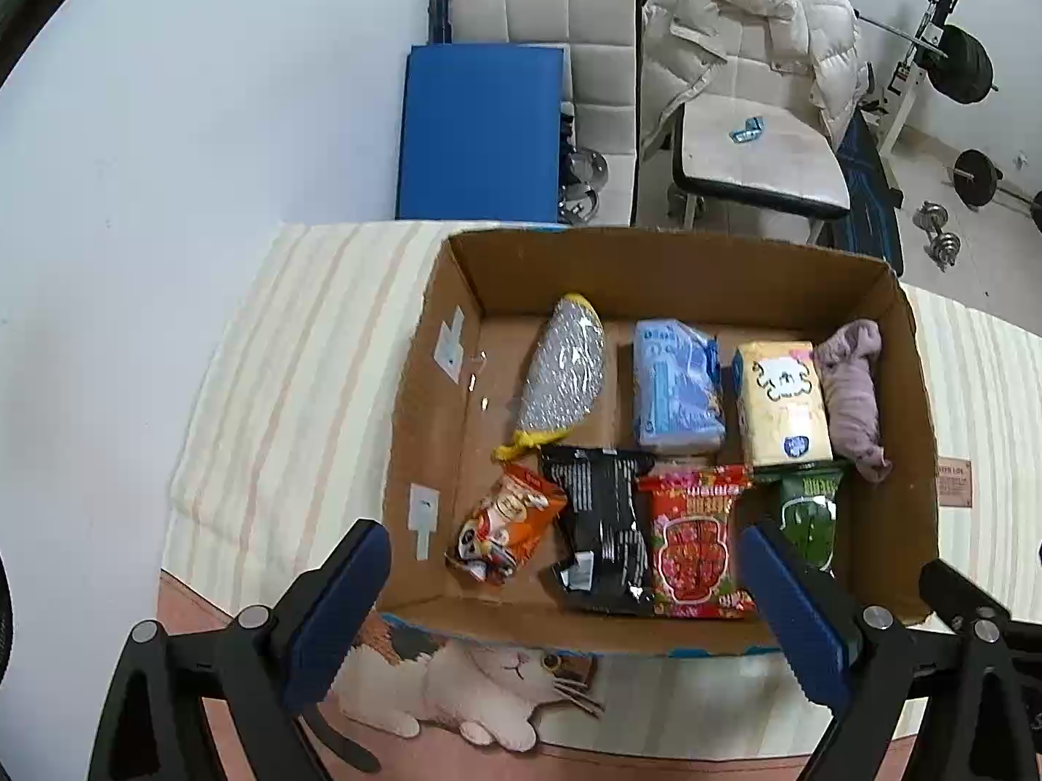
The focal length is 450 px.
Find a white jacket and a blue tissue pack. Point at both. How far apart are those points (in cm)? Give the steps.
White jacket: pixel (792, 41), depth ≈ 74.1 cm
Blue tissue pack: pixel (674, 386), depth ≈ 31.1 cm
Offset across the image ≈ 100.6 cm
Depth offset = 74.1 - 31.1 = 43.0 cm
Straight-line distance = √(offset across the image² + depth offset²) = √(100.6² + 43.0²) = 109.4 cm
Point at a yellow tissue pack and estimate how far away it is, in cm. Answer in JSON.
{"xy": [782, 401], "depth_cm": 29.1}
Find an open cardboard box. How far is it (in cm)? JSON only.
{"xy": [916, 451], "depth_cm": 22.7}
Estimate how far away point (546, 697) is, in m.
0.28
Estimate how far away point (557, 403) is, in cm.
31.8
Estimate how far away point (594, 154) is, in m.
0.87
